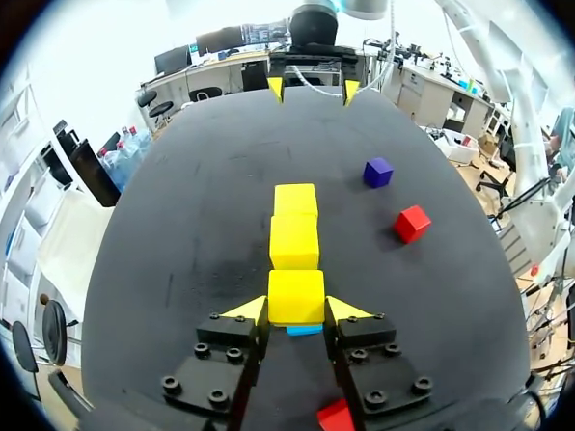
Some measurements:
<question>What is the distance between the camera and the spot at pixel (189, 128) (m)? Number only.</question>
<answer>0.447</answer>
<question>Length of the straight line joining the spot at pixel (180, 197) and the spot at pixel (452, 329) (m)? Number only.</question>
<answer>0.411</answer>
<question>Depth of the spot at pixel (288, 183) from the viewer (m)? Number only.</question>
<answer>0.288</answer>
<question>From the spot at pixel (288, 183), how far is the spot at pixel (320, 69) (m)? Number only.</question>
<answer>2.593</answer>
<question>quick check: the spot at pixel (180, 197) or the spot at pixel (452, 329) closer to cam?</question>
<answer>spot at pixel (452, 329)</answer>
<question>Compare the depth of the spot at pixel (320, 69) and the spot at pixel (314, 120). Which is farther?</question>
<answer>spot at pixel (320, 69)</answer>
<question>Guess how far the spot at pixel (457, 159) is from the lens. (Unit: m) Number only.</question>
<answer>1.484</answer>
